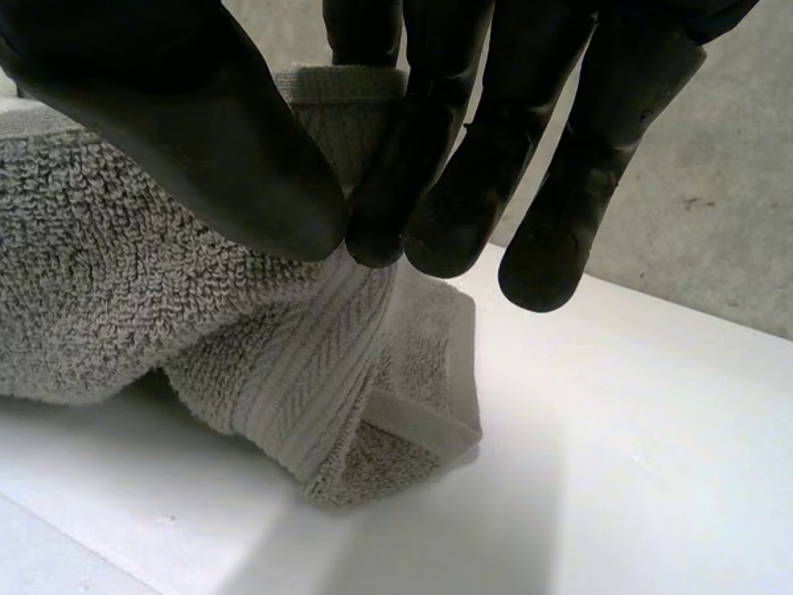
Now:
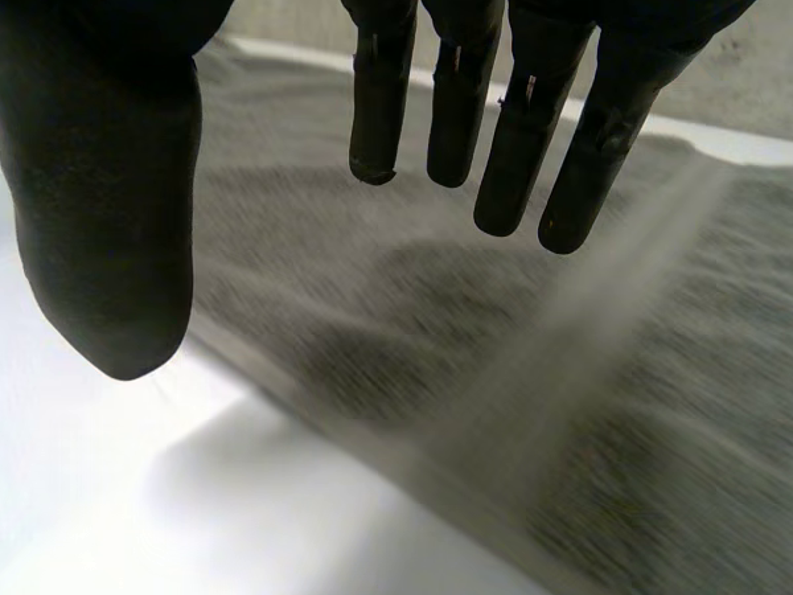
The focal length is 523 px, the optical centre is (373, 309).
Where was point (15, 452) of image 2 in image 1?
out of view
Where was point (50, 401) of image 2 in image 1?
out of view
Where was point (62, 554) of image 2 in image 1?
out of view
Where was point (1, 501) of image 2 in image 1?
out of view
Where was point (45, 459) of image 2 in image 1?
out of view
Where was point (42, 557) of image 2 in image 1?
out of view
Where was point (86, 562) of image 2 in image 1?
out of view
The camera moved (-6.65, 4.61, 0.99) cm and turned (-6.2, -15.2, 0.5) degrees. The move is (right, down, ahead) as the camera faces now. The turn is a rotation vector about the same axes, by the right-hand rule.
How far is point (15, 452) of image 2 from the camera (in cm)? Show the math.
Match in image 1: out of view, so can't triangulate
Depth by eye ≈ 24.4 cm
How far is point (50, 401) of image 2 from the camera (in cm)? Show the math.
Match in image 1: out of view, so can't triangulate
Depth by eye ≈ 26.6 cm
